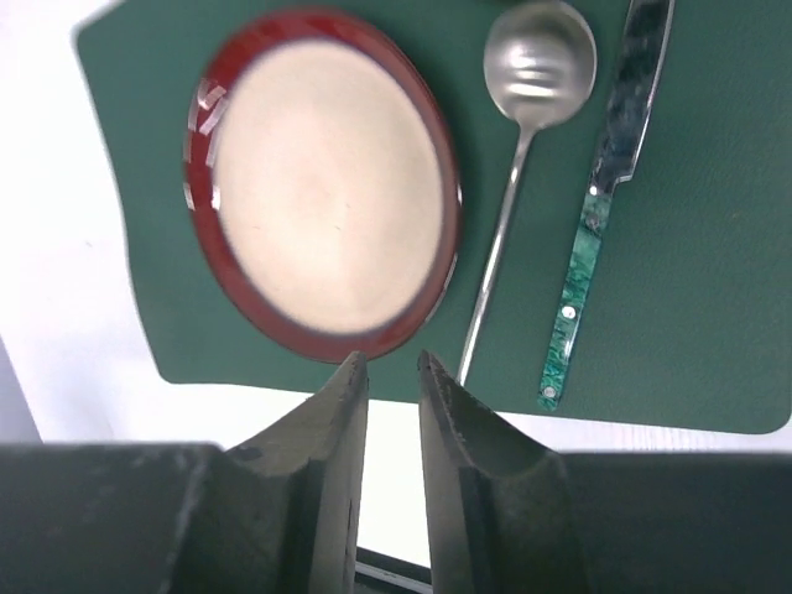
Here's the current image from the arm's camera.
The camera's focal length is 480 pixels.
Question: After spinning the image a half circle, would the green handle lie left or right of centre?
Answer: left

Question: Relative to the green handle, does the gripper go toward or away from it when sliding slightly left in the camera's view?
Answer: away from

